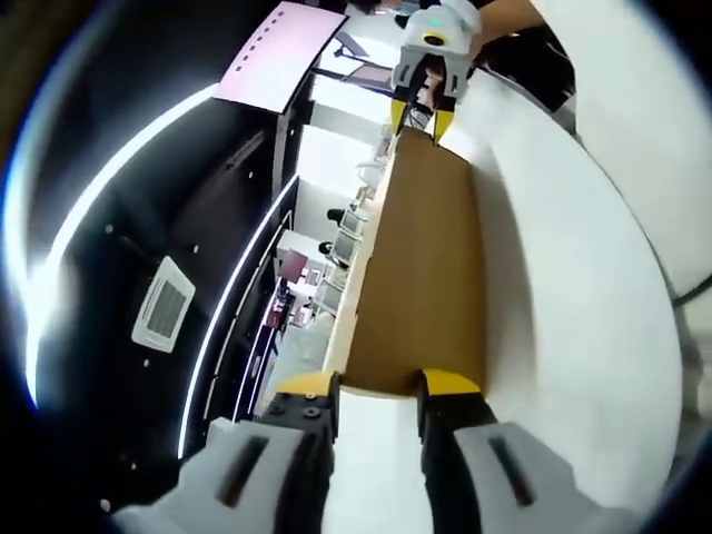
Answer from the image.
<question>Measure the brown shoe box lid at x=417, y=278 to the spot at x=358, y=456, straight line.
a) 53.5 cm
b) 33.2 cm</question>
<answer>b) 33.2 cm</answer>
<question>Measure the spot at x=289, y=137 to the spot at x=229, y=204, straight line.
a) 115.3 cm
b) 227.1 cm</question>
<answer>b) 227.1 cm</answer>
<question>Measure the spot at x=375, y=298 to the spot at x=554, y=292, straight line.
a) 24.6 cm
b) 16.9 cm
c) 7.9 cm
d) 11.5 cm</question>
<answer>d) 11.5 cm</answer>
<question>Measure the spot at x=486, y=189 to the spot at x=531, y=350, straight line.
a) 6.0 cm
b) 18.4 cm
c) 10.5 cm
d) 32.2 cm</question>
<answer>b) 18.4 cm</answer>
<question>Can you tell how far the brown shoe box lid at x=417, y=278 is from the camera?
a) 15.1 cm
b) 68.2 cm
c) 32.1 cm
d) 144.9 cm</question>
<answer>a) 15.1 cm</answer>
